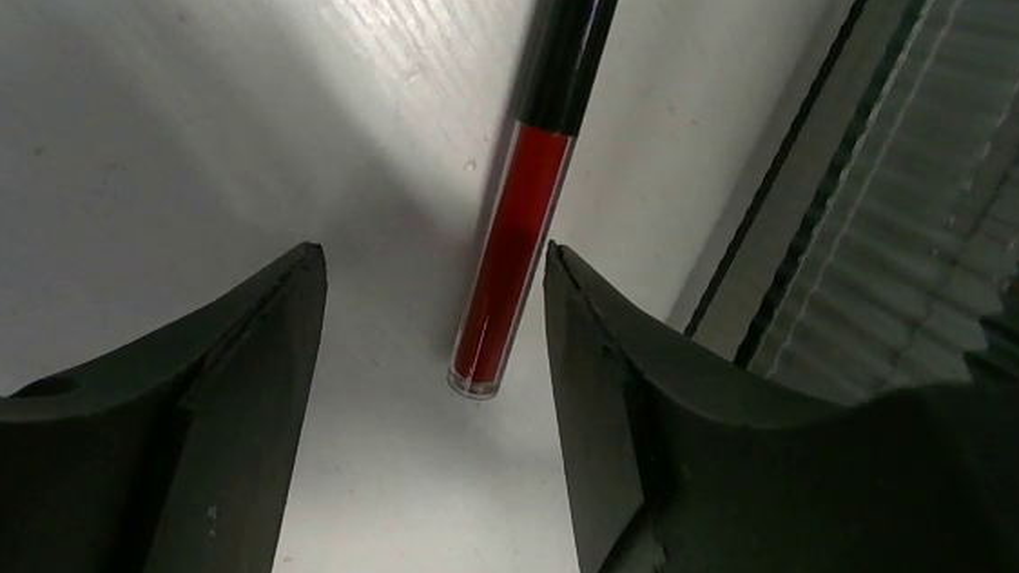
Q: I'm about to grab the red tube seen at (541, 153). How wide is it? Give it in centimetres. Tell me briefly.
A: Edge to edge, the red tube seen at (541, 153) spans 1.2 cm.
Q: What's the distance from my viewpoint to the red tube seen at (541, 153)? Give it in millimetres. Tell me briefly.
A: In camera coordinates, the red tube seen at (541, 153) has a depth of 148 mm.
